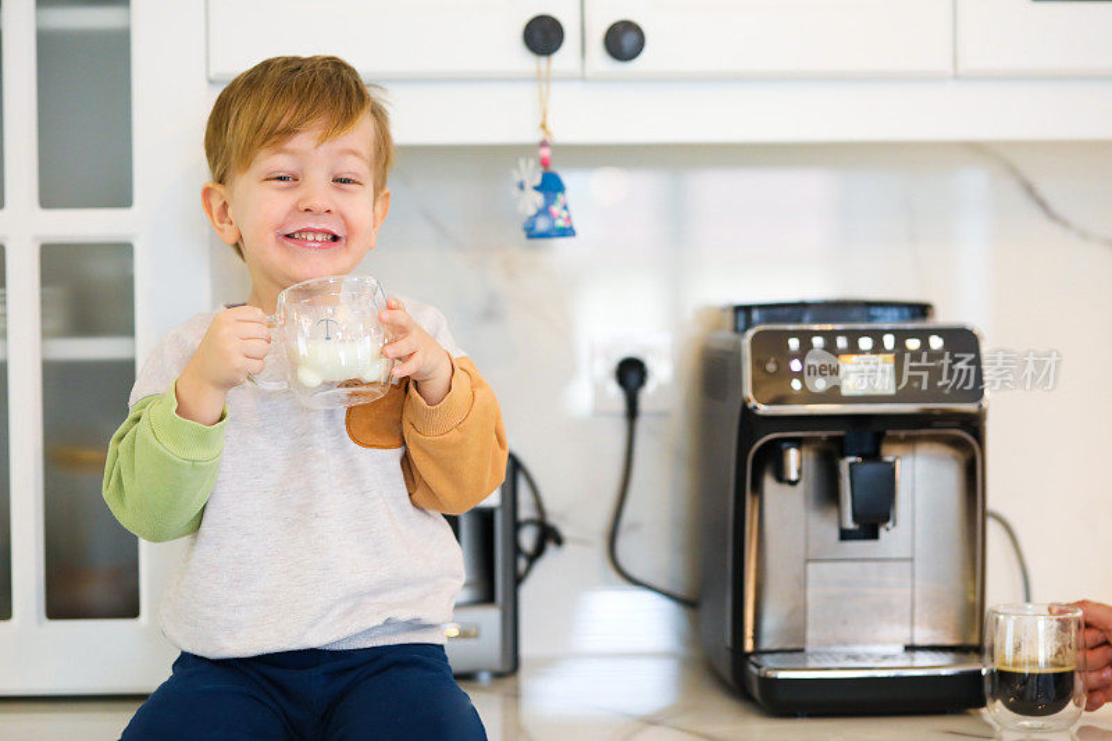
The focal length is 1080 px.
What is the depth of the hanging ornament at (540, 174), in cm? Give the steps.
Endpoints: (540, 57), (567, 238)
Physical span ≈ 19.7 cm
Span in the image = √((567 - 540)² + (238 - 57)²) = 183 px
Depth = focal length · physical span / span in the image = 1080 · 19.7 / 183 = 116.3 cm
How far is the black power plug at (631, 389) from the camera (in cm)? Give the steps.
Endpoints: (621, 359), (636, 418)
Physical span ≈ 7.7 cm
Span in the image = √((636 - 621)² + (418 - 359)²) = 61 px
Depth = focal length · physical span / span in the image = 1080 · 7.7 / 61 = 136.3 cm
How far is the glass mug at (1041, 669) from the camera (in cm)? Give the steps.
Endpoints: (1034, 604), (1034, 733)
Physical span ≈ 11.9 cm
Span in the image = 733 - 604 = 129 px
Depth = focal length · physical span / span in the image = 1080 · 11.9 / 129 = 99.6 cm
